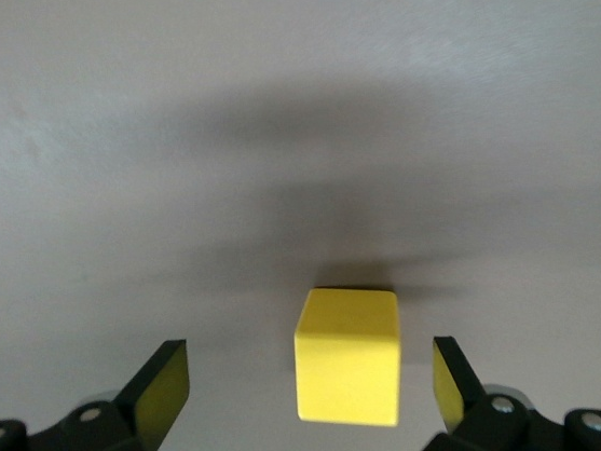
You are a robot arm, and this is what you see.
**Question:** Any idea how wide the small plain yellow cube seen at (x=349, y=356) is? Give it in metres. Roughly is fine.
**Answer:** Looks like 0.05 m.

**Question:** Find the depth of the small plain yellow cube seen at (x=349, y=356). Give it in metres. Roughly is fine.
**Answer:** Its depth is about 0.20 m.

